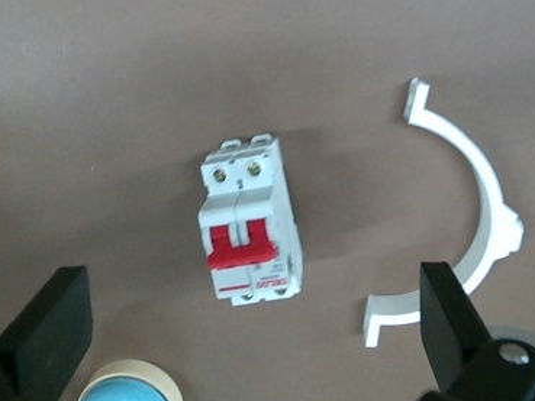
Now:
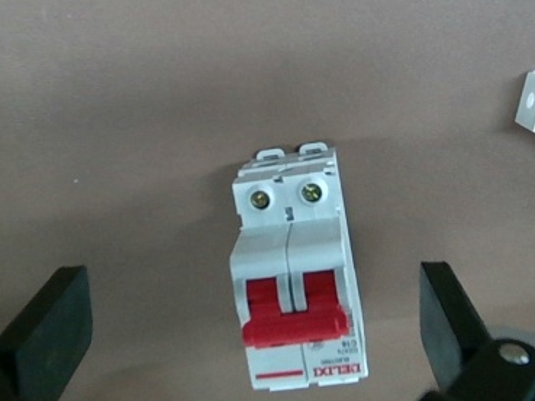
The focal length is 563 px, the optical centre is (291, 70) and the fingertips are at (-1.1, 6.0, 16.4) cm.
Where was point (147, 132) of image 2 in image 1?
[142, 131]
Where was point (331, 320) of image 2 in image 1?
[264, 250]
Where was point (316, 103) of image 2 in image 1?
[263, 106]
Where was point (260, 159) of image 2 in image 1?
[223, 148]
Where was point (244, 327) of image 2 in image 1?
[209, 256]
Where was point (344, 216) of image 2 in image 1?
[284, 186]
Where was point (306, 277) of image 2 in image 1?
[248, 223]
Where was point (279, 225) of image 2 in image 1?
[233, 192]
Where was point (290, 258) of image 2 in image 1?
[237, 211]
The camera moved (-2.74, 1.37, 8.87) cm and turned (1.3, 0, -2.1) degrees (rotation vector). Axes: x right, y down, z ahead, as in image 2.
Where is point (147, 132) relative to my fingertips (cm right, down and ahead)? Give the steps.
Same point in image 1: (142, 131)
Lens distortion: small
Without the rotation = (142, 131) rotated by (-1.3, 0, 2.1) degrees = (139, 138)
Parallax in x = 139 - 147 = -8 px, too small to triangulate
Depth by eye ≈ 23.4 cm
Right of the camera = (x - centre x) · depth / focal length = (147 - 291) · 23.4 / 563 = -6.0 cm
Down from the camera = (y - centre y) · depth / focal length = (132 - 70) · 23.4 / 563 = 2.6 cm
From the fingertips = (right, down, depth) - fingertips = (-6.0, 2.6, 23.4) - (-1.1, 6.0, 16.4) = (-4.9, -3.4, 7.0) cm
Between the fingers? no
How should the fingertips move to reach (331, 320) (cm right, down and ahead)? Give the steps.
Same point in image 1: (264, 250)
Lens distortion: small
Without the rotation = (264, 250) rotated by (-1.3, 0, 2.1) degrees = (257, 263)
Parallax in x = 257 - 331 = -74 px
Pixels from centre = 257 - 291 = -34 px
Depth = (focal length · move right - pixels from centre · move ahead) / parallax = (563 · (-2.74) - (-34) · 8.87) / (-74) = (-1542.62 - (-301.58)) / (-74) = -1241.04 / (-74) = 16.8 cm
Right of the camera = (x - centre x) · depth / focal length = (331 - 291) · 16.8 / 563 = 1.2 cm
Down from the camera = (y - centre y) · depth / focal length = (320 - 70) · 16.8 / 563 = 7.5 cm
From the fingertips = (right, down, depth) - fingertips = (1.2, 7.5, 16.8) - (-1.1, 6.0, 16.4) = (2.3, 1.5, 0.4) cm
Between the fingers? maybe
